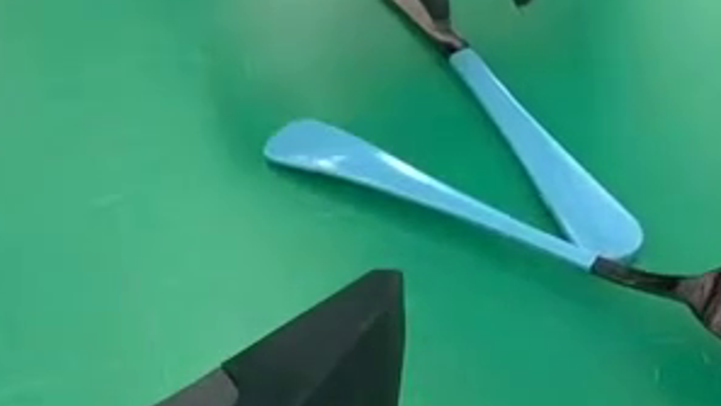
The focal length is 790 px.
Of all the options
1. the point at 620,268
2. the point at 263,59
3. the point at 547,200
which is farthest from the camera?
the point at 263,59

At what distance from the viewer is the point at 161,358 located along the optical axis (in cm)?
21.7

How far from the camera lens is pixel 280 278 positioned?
0.229 m

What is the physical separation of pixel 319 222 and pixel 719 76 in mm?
155

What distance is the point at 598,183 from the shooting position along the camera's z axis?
24.2 cm

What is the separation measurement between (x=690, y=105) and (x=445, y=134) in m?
0.088

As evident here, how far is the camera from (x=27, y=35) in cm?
30.5

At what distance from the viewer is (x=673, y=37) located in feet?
0.934

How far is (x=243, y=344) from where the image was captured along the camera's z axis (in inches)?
8.55

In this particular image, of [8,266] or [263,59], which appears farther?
[263,59]

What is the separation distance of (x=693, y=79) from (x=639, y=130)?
36 mm

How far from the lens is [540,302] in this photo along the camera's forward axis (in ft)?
0.713

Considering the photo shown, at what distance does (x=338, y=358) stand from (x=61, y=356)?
0.522 ft

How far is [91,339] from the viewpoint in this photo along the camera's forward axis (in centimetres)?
22.2

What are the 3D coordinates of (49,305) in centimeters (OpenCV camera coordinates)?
(-8.1, 2.7, 23.0)

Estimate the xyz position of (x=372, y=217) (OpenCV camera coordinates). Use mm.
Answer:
(4, 4, 241)

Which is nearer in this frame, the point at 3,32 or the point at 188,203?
the point at 188,203

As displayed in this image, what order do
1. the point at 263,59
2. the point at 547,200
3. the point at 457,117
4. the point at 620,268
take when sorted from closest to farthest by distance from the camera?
the point at 620,268
the point at 547,200
the point at 457,117
the point at 263,59

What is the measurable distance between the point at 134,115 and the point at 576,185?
146mm

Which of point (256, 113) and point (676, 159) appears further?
point (256, 113)

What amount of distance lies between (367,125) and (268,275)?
0.064 metres

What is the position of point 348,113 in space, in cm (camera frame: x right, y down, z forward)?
(-0.3, -3.0, 27.0)

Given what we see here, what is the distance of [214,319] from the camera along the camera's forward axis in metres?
0.223
